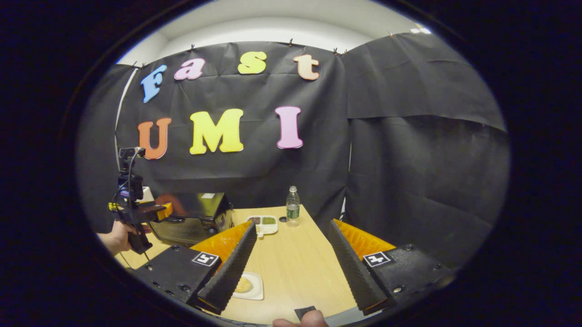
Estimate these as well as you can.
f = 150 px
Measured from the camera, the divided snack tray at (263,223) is 0.631 m away.
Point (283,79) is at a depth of 0.869 m.
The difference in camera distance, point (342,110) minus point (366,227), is 0.186 m.
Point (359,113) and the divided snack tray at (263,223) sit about 0.993 m from each other.
